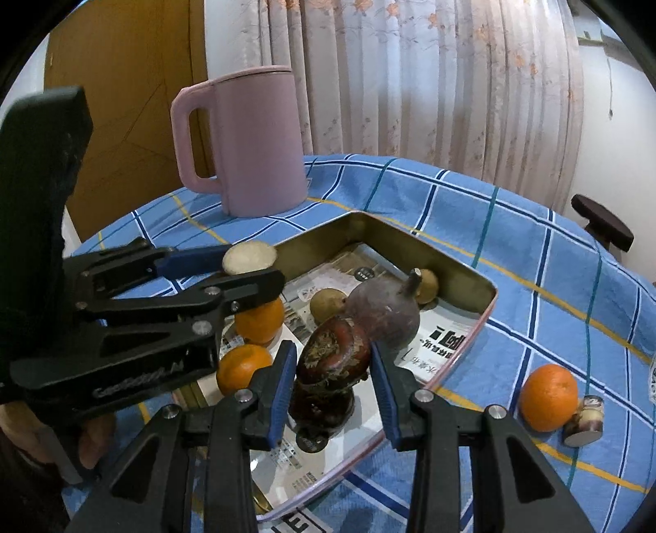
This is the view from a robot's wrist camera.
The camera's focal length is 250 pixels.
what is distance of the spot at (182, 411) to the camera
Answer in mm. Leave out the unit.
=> 65
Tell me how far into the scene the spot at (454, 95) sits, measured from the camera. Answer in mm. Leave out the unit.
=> 814
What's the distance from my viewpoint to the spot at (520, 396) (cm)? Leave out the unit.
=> 12.2
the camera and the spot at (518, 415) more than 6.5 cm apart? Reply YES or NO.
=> YES.
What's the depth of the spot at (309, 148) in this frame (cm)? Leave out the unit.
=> 85.6
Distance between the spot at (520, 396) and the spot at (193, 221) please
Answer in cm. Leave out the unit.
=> 44.7
